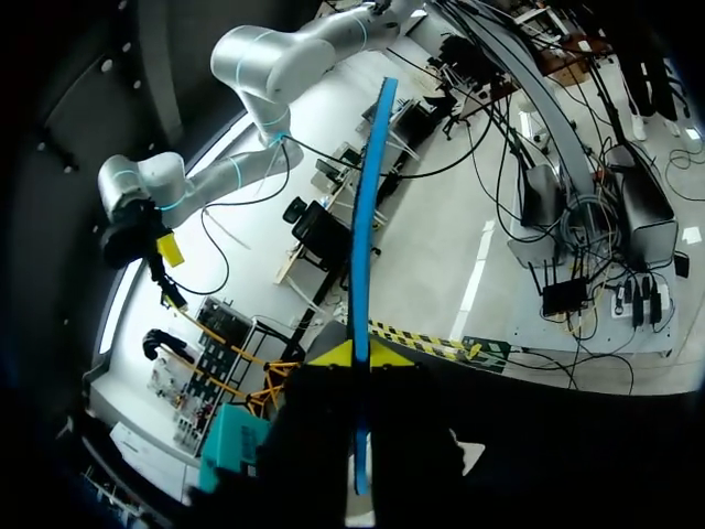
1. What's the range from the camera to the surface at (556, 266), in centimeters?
69 cm
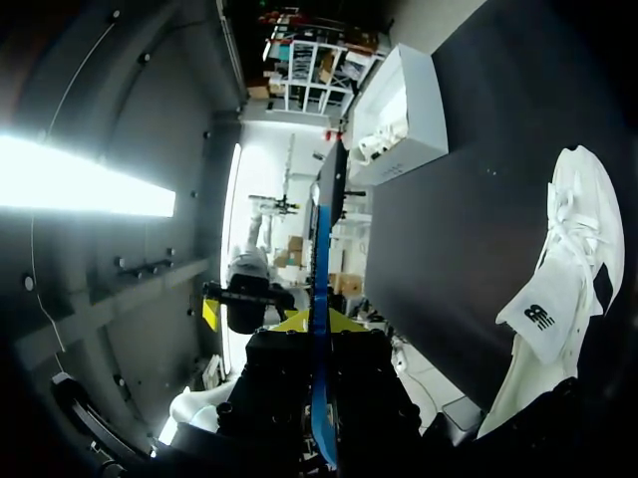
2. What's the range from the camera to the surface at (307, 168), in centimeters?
469 cm
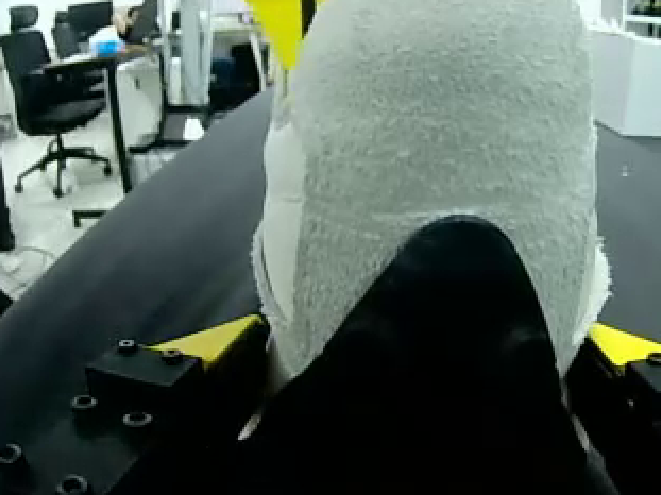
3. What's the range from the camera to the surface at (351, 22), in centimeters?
7 cm
